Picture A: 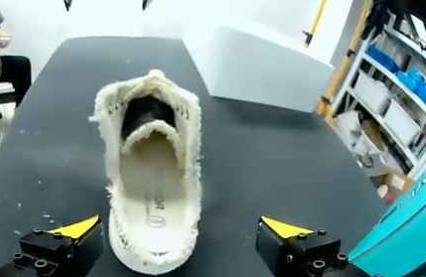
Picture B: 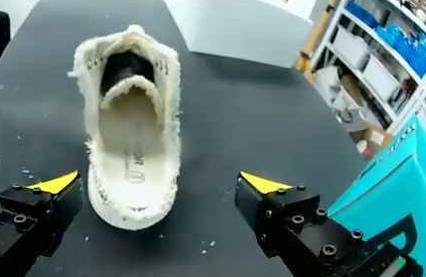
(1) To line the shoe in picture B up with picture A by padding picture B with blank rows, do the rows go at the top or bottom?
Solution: top
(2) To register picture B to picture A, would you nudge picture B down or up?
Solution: down
